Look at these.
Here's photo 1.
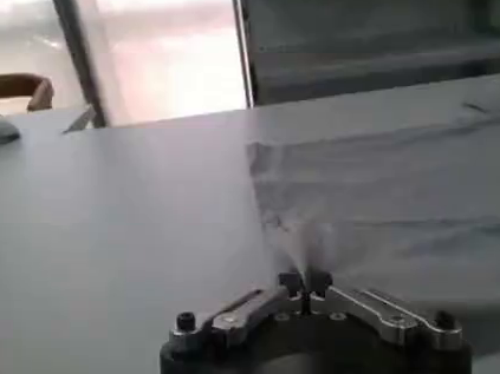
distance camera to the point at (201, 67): 67.8 inches
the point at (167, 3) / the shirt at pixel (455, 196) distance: 61.4 inches
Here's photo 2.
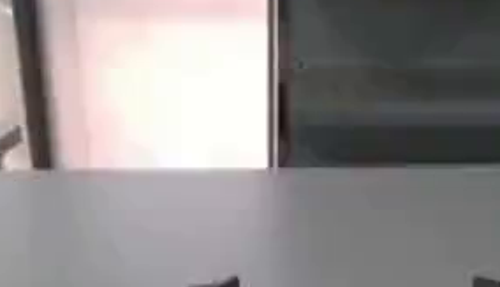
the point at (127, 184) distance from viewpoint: 23.6 inches
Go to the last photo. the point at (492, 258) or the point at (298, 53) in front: The point at (492, 258)
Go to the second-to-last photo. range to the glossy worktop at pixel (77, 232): 15.6 inches
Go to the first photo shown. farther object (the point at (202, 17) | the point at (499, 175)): The point at (202, 17)
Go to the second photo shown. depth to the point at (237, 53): 66.5 inches
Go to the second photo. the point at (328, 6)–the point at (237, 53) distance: 13.3 inches
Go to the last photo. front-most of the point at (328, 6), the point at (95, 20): The point at (328, 6)
